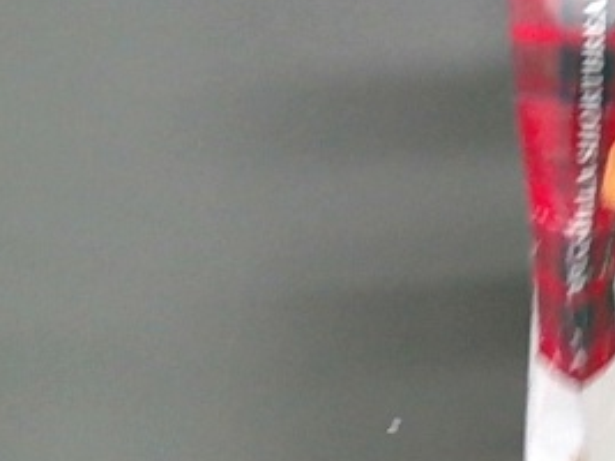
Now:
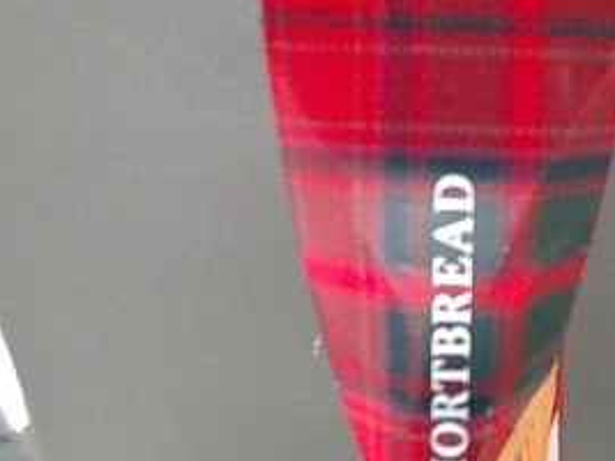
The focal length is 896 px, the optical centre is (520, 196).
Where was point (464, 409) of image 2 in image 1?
moved
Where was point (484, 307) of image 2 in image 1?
moved
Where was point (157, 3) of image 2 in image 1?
out of view
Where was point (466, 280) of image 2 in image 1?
moved
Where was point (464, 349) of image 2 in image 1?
moved
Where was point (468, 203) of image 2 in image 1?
moved
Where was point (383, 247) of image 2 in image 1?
moved
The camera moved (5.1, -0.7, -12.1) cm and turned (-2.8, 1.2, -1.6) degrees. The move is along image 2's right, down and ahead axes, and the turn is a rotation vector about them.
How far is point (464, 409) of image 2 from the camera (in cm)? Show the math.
Same point in image 1: it moved, so can't triangulate
Estimated depth ≈ 10.5 cm
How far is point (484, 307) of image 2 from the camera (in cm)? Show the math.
Same point in image 1: it moved, so can't triangulate
Estimated depth ≈ 10.2 cm
